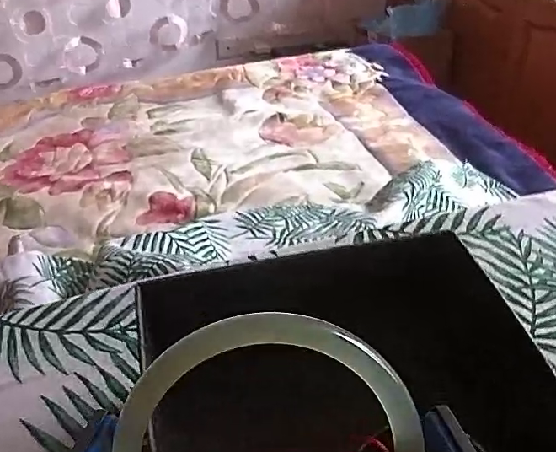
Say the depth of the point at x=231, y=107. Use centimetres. 112.4 cm
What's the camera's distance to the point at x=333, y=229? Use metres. 0.734 m
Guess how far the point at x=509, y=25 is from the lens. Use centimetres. 148.5 cm
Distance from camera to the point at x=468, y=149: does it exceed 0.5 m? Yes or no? yes
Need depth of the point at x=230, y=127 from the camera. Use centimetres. 104.6 cm
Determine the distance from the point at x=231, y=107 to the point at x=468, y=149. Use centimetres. 51.3 cm
